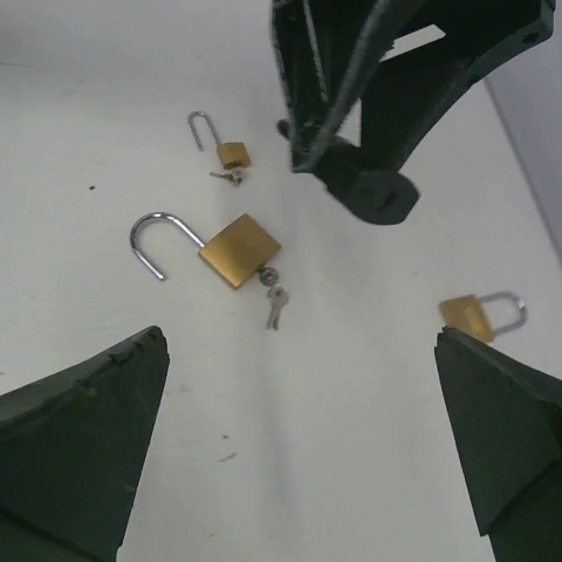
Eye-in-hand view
<question>left or right of the gripper, the key at (278, 295)?</question>
<answer>I'd say left.</answer>
<question>Need to know: does aligning with the brass padlock at (233, 155) require a leftward move of the jaws? (yes/no)</question>
<answer>yes</answer>
<question>In gripper-forward terms, how far away is the brass padlock at (233, 155) from the tips, in centimeters?</question>
<answer>33.1 cm.</answer>
